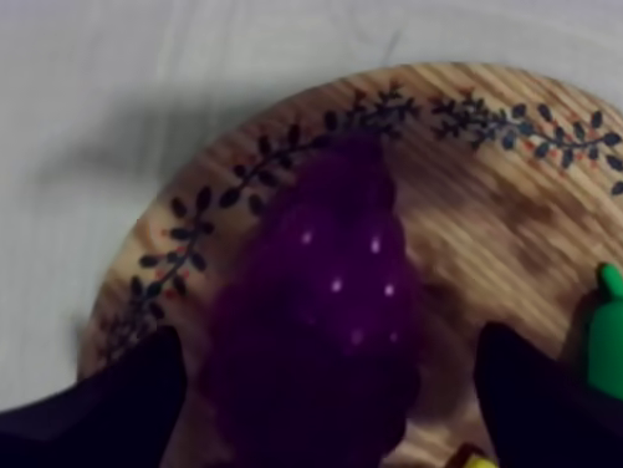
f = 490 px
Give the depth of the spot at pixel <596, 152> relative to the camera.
It's about 161 millimetres away.
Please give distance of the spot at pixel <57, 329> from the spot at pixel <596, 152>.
~230 millimetres
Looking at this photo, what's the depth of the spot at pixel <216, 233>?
I'd say 172 millimetres.
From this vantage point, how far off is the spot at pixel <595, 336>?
It's 150 millimetres away.
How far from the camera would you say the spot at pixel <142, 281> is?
172 millimetres from the camera.
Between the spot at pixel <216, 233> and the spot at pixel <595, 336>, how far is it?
I get 142 millimetres.
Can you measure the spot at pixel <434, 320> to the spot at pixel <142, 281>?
They're about 108 millimetres apart.
